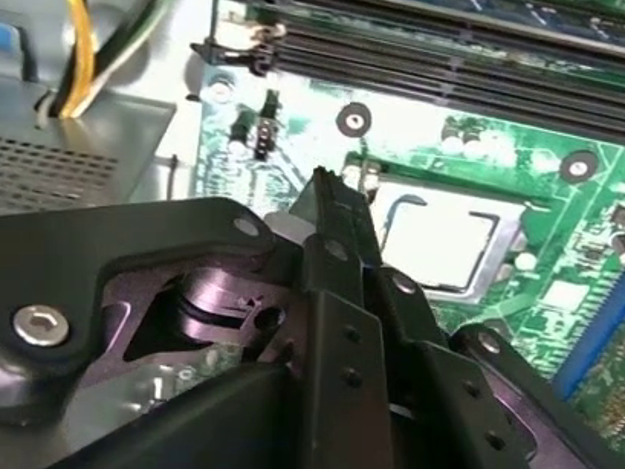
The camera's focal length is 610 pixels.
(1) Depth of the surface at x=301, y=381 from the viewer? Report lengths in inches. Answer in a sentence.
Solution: The surface at x=301, y=381 lies at roughly 3.2 in from the camera.
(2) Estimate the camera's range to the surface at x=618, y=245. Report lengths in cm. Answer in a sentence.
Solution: The distance between the lens and the surface at x=618, y=245 is 21.2 cm.
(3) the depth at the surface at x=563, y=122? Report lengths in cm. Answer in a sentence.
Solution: From the lens, the surface at x=563, y=122 is about 18.9 cm away.
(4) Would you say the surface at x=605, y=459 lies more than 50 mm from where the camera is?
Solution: yep
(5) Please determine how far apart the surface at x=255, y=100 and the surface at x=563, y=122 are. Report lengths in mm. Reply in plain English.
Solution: Straight-line distance, the surface at x=255, y=100 to the surface at x=563, y=122: 95 mm.
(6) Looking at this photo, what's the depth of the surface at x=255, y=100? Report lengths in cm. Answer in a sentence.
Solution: From the lens, the surface at x=255, y=100 is about 19.5 cm away.
